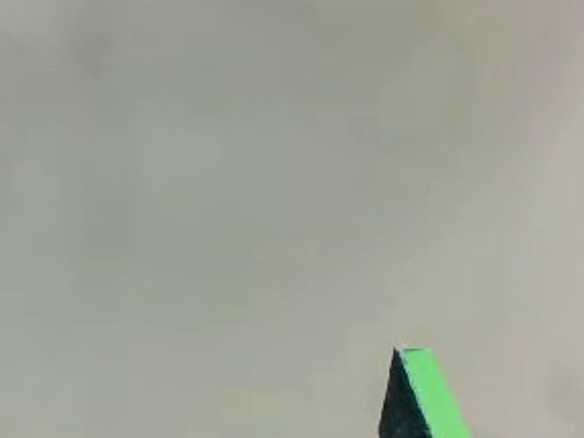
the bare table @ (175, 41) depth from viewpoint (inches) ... 16
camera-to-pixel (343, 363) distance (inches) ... 15
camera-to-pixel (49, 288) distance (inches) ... 15
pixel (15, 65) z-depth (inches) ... 16
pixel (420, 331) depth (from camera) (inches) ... 15
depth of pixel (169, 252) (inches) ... 15
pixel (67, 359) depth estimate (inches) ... 15
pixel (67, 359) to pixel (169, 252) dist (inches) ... 3
